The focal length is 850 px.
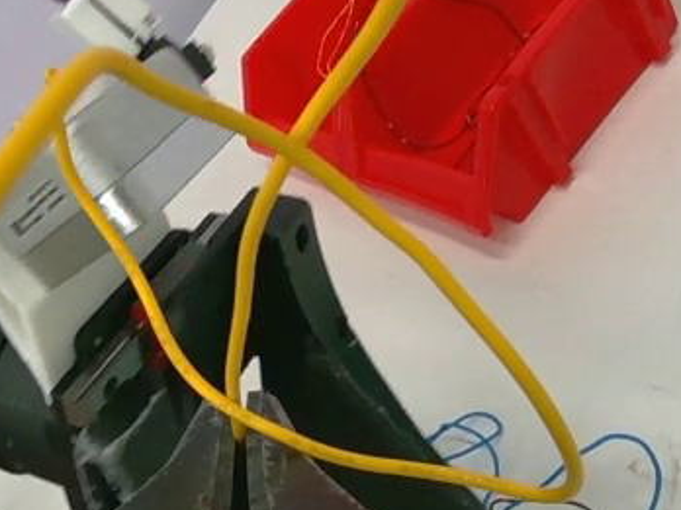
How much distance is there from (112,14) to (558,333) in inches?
11.45

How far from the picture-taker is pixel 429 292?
0.472 meters

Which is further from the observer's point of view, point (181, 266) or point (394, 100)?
point (394, 100)

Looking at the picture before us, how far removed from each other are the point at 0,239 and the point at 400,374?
0.987 ft

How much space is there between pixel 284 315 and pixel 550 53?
257 mm

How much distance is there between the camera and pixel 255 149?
0.606 metres

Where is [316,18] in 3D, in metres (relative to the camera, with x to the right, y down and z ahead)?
(-0.019, -0.165, 0.605)

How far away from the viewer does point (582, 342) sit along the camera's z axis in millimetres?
400

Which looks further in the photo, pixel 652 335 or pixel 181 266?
pixel 652 335

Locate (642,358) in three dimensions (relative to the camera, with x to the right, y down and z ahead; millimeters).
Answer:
(130, 46, 379)

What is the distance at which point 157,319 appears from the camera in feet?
0.644

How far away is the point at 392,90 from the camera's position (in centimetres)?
51.2

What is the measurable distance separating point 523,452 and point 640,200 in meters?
0.142

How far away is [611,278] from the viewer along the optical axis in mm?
413

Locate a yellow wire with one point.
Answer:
(413, 249)

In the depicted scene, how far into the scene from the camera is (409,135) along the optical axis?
530mm

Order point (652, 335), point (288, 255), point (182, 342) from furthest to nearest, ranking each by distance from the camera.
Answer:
point (652, 335)
point (288, 255)
point (182, 342)

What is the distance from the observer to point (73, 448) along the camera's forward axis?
0.631ft
